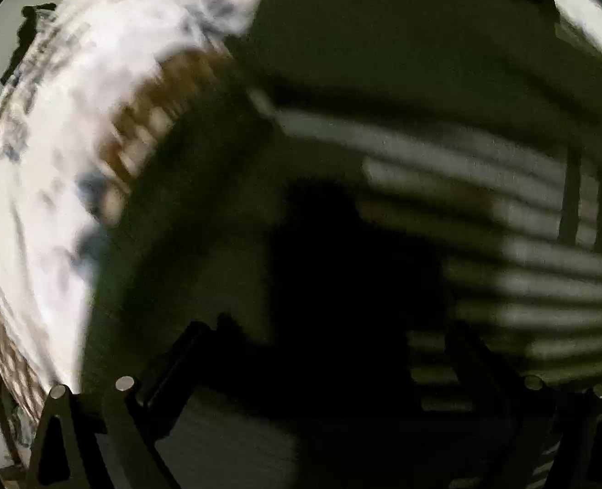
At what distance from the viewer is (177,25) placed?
176 mm

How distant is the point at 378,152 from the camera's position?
13.9 cm

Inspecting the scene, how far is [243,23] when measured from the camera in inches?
6.46

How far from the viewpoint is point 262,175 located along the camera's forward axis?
146mm

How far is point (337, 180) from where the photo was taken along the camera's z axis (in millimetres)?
142

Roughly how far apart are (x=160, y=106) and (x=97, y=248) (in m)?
0.10

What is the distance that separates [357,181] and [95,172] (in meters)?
0.18

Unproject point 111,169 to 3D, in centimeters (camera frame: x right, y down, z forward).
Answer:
(-13.1, -5.0, 15.5)

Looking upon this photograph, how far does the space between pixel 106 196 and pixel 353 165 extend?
0.520 ft

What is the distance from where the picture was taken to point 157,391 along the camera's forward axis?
7.1 centimetres

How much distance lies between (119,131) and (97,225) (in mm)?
67

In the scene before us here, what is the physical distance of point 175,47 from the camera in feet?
0.55

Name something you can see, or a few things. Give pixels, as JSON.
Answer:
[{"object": "bedcover", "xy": [52, 186]}]

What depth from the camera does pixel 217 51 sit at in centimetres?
16.1

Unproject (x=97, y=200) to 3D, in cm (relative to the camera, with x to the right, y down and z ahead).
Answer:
(-14.0, -2.9, 15.3)
